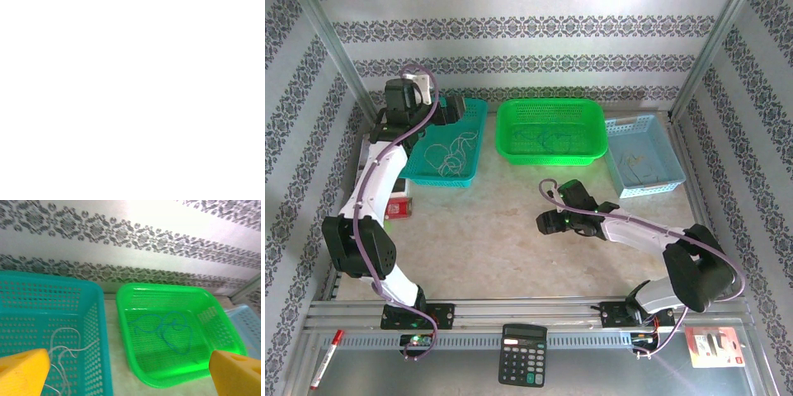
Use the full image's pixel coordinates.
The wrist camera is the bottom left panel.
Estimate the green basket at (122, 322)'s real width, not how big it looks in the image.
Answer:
26.5 centimeters
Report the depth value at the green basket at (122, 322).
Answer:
36.2 centimeters
